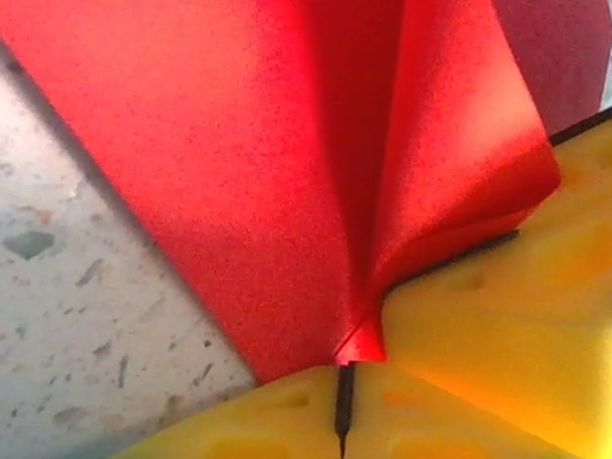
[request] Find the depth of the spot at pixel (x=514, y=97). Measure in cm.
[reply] 7.9 cm
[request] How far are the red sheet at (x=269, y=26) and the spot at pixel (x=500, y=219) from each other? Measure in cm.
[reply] 4.1 cm
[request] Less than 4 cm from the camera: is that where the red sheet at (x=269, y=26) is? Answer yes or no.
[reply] No
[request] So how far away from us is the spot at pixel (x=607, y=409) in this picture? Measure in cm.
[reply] 6.4 cm
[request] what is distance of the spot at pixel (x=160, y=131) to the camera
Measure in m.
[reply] 0.066 m
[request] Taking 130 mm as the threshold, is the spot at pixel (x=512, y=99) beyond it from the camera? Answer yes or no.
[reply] No
